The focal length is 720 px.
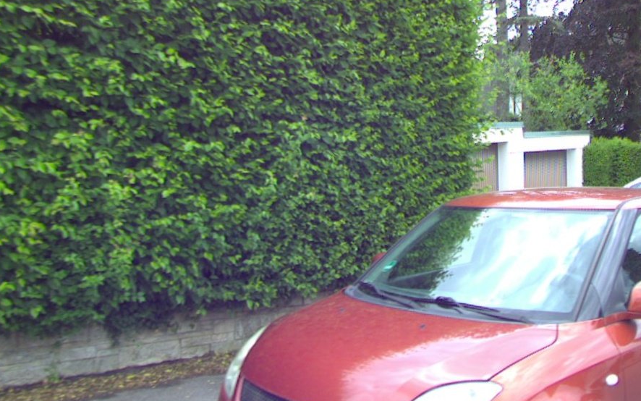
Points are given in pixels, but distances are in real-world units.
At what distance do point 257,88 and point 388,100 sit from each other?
1.39 meters

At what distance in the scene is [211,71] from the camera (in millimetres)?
5099

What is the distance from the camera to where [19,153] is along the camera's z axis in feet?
14.4

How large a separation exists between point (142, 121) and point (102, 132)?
0.31 m

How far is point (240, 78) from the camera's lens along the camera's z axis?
5.29 meters

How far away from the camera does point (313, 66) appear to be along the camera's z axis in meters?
5.68

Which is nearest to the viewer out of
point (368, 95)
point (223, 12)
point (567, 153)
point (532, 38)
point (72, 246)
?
point (72, 246)

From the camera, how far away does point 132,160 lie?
4890mm

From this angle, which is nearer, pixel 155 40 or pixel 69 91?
pixel 69 91

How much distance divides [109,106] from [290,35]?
5.23ft

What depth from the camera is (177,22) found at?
4.90 metres

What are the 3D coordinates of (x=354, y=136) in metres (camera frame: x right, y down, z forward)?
(0.27, -0.50, 5.77)

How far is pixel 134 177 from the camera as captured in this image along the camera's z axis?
15.8 ft

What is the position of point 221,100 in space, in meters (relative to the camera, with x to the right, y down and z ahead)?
(-0.72, -0.70, 5.20)

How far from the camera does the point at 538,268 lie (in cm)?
440

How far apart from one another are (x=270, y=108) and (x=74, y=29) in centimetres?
158

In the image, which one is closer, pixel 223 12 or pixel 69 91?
pixel 69 91

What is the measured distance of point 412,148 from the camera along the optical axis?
260 inches

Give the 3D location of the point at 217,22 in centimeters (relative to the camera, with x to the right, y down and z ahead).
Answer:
(-74, -122, 507)

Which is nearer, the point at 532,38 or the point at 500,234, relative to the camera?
the point at 500,234

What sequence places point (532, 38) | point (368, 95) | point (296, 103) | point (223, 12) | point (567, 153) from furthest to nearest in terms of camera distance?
point (532, 38)
point (567, 153)
point (368, 95)
point (296, 103)
point (223, 12)

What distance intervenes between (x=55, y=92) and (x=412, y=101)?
10.8ft

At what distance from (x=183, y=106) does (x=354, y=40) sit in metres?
1.73
